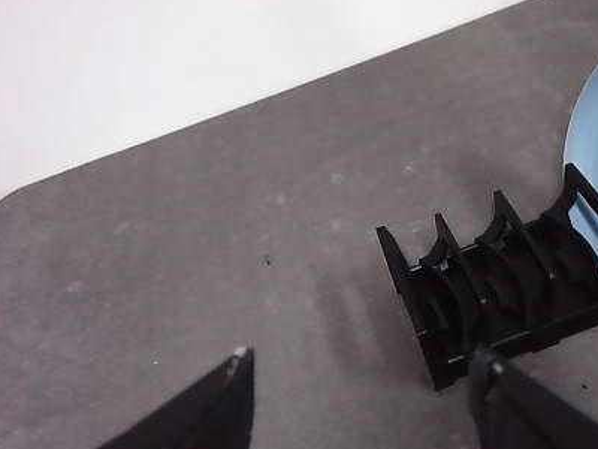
How much approach distance remains between the fingertips and the rack at (523, 288)? Roughly is fine. Spell it out. thirty-nine centimetres
What's the horizontal offset of the rack at (523, 288) from the tool tip in this view? Roughly is fine. Spell it out. right thirteen centimetres
